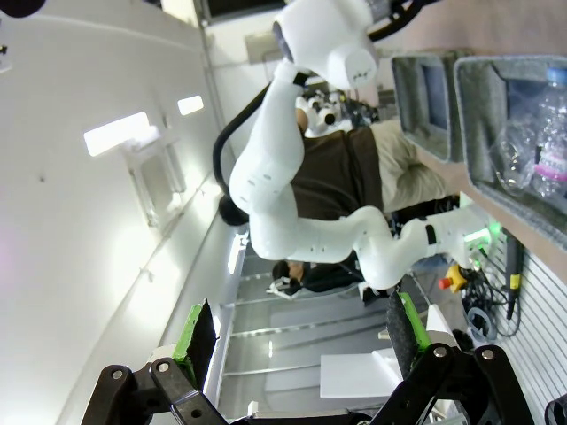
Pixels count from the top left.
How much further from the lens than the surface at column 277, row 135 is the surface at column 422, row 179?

About 0.98 metres further away.

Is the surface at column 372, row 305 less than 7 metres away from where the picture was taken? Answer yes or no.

yes

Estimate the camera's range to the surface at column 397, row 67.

That's 0.74 metres.

